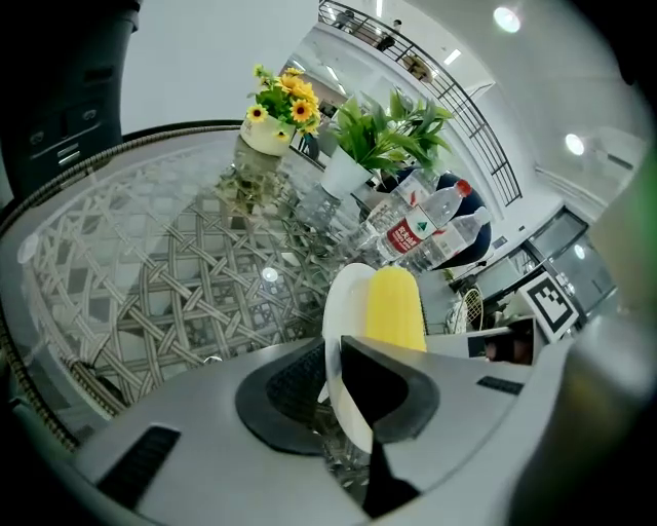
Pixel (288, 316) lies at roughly 14.9 cm from the camera.
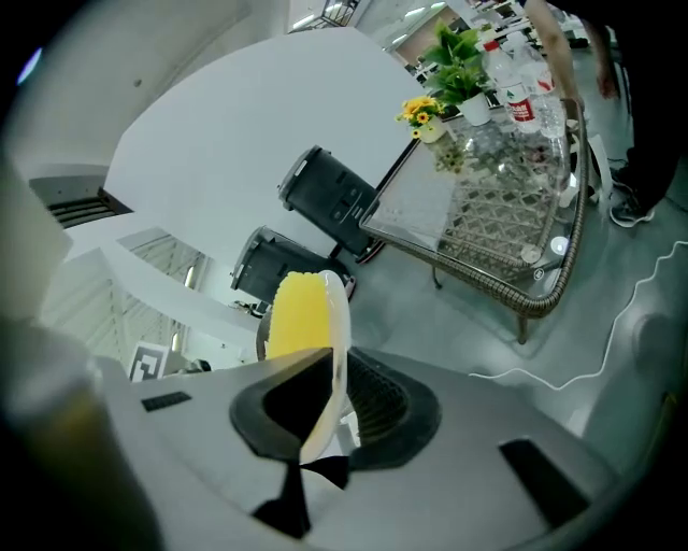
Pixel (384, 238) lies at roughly 47.1 cm from the camera.
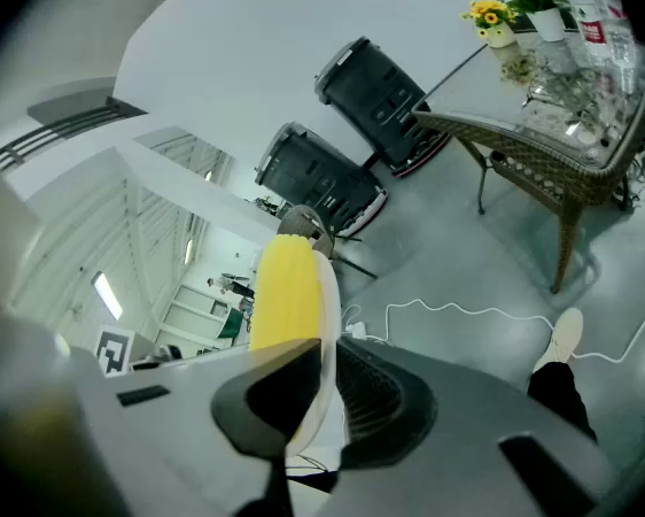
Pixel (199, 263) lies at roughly 496.7 cm from the camera.
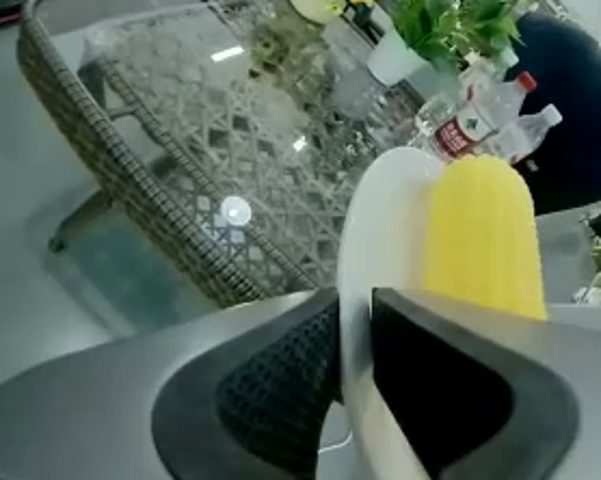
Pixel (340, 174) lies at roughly 41.0 cm from the camera.
